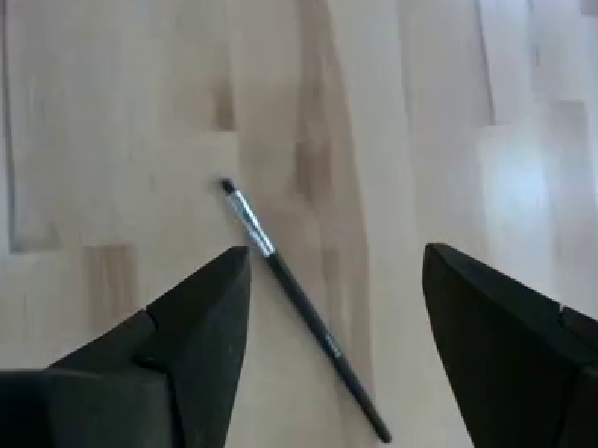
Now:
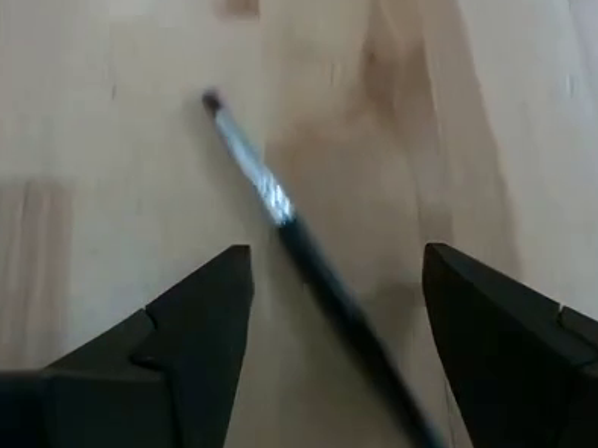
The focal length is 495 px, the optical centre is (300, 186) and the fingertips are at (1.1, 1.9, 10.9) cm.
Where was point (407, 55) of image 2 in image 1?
[319, 152]
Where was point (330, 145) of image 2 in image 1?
[278, 212]
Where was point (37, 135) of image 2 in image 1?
[110, 215]
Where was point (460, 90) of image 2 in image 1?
[345, 175]
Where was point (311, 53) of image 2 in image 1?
[267, 155]
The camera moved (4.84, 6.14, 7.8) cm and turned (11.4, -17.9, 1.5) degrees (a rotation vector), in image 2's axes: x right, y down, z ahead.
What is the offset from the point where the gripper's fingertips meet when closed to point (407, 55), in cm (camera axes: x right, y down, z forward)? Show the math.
Same point in image 1: (319, 152)
Lens distortion: small
Without the rotation = (319, 152) rotated by (-11.4, 17.9, -1.5) degrees = (483, 250)
Disparity in y = 250 - 55 = 195 px
Pixels from centre = 250 - 186 = 64 px
Depth = (focal length * move down - pixels from centre * move ahead) / disparity = (495 * 6.14 - 64 * 7.8) / 195 = (3039.3 - 499.2) / 195 = 2540.1 / 195 = 13.0 cm
Right of the camera = (x - centre x) * depth / focal length = (407 - 300) * 13.0 / 495 = 2.8 cm
Down from the camera = (y - centre y) * depth / focal length = (55 - 186) * 13.0 / 495 = -3.4 cm
Offset = (right, down, depth) - fingertips = (2.8, -3.4, 13.0) - (1.1, 1.9, 10.9) = (1.7, -5.3, 2.1) cm
Is that point where the fingertips would close? no
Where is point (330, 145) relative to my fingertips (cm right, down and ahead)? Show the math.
Same point in image 1: (278, 212)
Lens distortion: small
Without the rotation = (278, 212) rotated by (-11.4, 17.9, -1.5) degrees = (440, 315)
Disparity in y = 315 - 145 = 170 px
Pixels from centre = 315 - 186 = 129 px
Depth = (focal length * move down - pixels from centre * move ahead) / disparity = (495 * 6.14 - 129 * 7.8) / 170 = (3039.3 - 1006.2) / 170 = 2033.1 / 170 = 12.0 cm
Right of the camera = (x - centre x) * depth / focal length = (330 - 300) * 12.0 / 495 = 0.7 cm
Down from the camera = (y - centre y) * depth / focal length = (145 - 186) * 12.0 / 495 = -1.0 cm
Offset = (right, down, depth) - fingertips = (0.7, -1.0, 12.0) - (1.1, 1.9, 10.9) = (-0.4, -2.9, 1.1) cm
Is that point where the fingertips would close? no
